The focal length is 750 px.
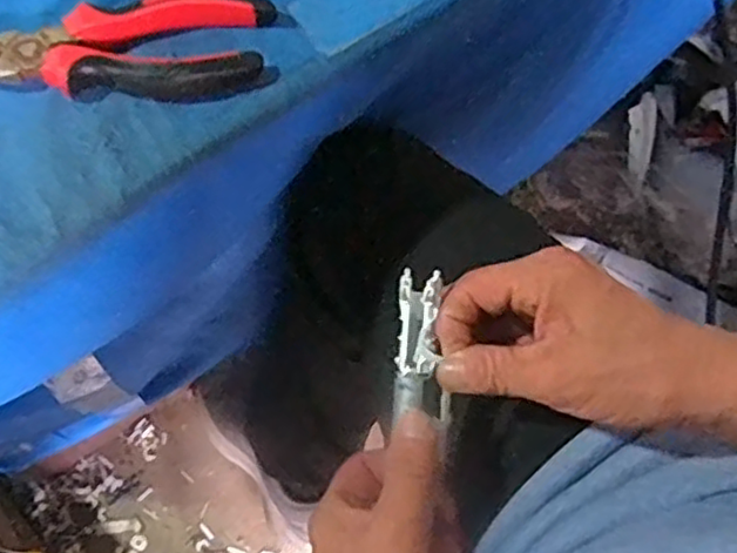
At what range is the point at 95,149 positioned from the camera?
356mm

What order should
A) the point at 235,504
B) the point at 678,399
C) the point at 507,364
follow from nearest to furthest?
the point at 678,399 → the point at 507,364 → the point at 235,504

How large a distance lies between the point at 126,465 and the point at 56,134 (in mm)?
650

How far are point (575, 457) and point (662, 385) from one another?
9.3 centimetres

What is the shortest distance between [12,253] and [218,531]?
64.1 cm

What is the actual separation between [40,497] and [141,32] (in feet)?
2.30

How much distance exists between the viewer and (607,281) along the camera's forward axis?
0.34 m

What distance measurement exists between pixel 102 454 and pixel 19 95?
25.95 inches

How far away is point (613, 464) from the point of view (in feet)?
1.27

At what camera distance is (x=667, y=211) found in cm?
97.8

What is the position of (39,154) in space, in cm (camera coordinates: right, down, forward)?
(-16.1, -5.9, 35.3)

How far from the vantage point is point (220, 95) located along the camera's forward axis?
1.209 feet

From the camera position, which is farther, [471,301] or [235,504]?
[235,504]

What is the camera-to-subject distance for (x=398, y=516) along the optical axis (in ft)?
1.13

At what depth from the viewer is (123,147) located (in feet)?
1.17

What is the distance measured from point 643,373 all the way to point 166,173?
0.765 ft

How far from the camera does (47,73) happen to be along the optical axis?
0.35m

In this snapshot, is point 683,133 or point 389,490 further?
point 683,133

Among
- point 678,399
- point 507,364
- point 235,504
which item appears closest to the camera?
point 678,399

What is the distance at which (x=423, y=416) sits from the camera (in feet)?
1.21

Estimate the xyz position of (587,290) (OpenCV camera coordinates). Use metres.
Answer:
(0.094, 0.006, 0.335)

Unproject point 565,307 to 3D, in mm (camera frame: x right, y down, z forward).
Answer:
(85, 13, 336)

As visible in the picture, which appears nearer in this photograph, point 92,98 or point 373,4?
point 92,98
